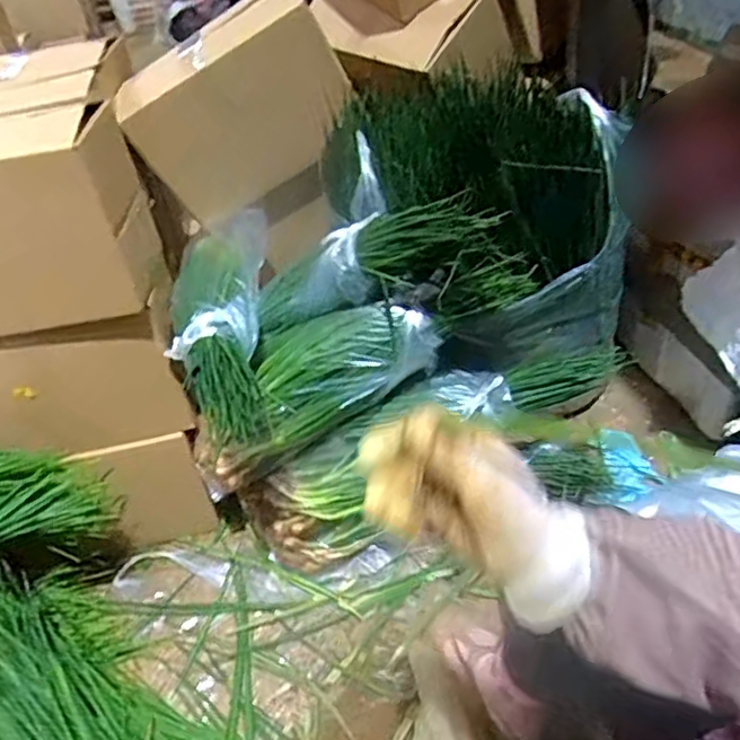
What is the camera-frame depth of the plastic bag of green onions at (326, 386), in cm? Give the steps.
Edges: (213, 460), (434, 321)
Real span across the line of sight ~ 38.8 cm
Span in the image = sqrt((434 - 213)**2 + (460 - 321)**2) = 261 px
Focal length ~ 690 px
Depth = focal length * real span / span in the image = 690 * 38.8 / 261 = 102.6 cm
